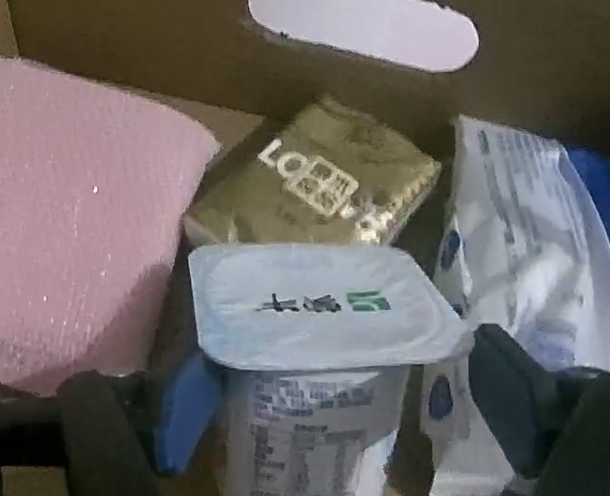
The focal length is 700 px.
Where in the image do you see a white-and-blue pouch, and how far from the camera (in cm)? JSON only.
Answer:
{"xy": [536, 251], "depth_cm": 21.3}

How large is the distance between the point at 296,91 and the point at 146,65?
0.06m

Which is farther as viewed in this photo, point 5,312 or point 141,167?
point 141,167

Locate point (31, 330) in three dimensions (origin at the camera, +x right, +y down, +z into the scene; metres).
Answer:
(-0.082, 0.026, 0.202)

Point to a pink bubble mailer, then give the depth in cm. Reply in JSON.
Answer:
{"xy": [49, 241], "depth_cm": 21.5}

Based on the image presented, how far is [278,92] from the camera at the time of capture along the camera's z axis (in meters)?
0.26

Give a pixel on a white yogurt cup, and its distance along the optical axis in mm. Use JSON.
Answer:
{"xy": [311, 382], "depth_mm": 131}

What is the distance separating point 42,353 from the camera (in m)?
0.20

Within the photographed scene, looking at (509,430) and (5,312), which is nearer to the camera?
(509,430)

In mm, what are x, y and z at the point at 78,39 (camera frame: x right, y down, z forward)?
(-89, -79, 257)

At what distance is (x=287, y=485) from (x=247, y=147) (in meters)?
0.15

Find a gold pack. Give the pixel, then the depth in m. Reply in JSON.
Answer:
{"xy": [320, 176], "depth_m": 0.240}

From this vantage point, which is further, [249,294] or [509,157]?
[509,157]

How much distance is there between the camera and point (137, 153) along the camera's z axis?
0.781 feet

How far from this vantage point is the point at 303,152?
244 mm

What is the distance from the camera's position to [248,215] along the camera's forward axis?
0.762ft

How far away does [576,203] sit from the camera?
22.5 cm

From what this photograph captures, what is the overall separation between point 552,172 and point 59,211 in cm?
16.6

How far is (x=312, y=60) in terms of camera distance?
249 mm

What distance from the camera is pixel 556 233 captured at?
217 mm

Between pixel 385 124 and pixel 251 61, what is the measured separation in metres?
0.06
